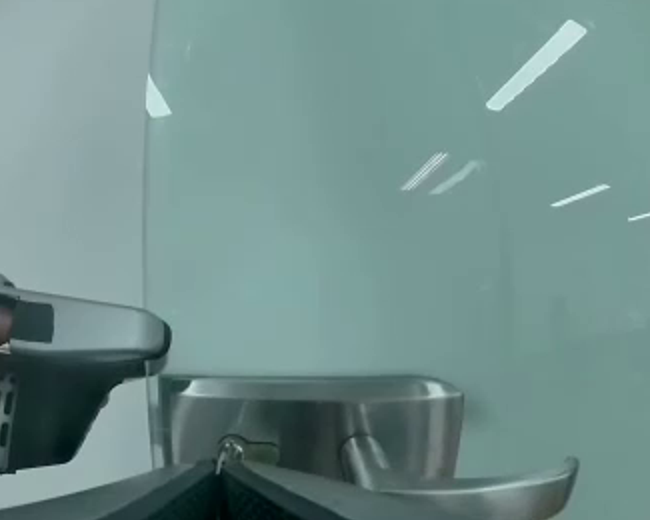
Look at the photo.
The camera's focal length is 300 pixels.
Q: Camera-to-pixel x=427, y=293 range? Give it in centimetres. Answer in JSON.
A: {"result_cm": 17.5}
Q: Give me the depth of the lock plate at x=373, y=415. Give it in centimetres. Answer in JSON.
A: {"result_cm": 14.5}
